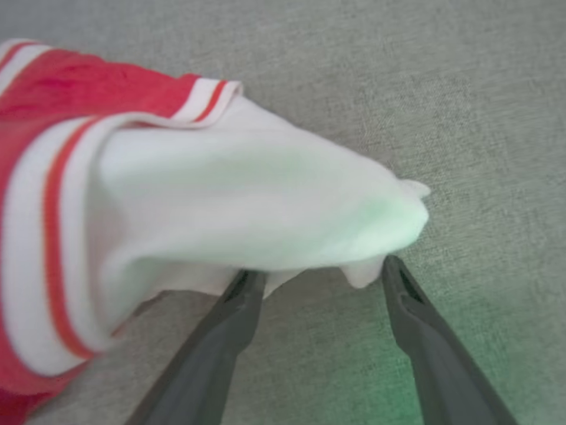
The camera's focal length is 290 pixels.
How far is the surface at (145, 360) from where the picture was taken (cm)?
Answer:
12.4
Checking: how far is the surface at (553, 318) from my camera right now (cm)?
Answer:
11.1
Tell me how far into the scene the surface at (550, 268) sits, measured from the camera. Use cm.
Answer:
11.5
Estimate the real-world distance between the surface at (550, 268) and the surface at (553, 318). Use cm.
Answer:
2.2
